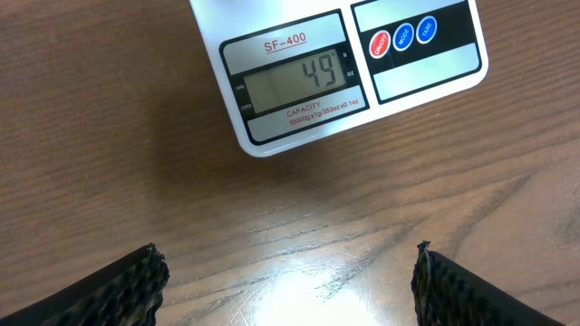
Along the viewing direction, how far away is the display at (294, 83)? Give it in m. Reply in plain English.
The display at (294, 83) sits 0.153 meters from the camera.
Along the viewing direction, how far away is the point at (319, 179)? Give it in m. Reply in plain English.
The point at (319, 179) sits 0.171 meters from the camera.
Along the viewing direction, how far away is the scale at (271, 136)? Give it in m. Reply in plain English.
The scale at (271, 136) sits 0.154 meters from the camera.
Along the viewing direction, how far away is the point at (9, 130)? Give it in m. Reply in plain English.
The point at (9, 130) sits 0.153 meters from the camera.
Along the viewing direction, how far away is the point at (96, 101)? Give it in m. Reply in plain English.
The point at (96, 101) sits 0.159 meters from the camera.
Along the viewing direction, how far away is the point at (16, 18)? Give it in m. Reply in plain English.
The point at (16, 18) sits 0.156 meters from the camera.
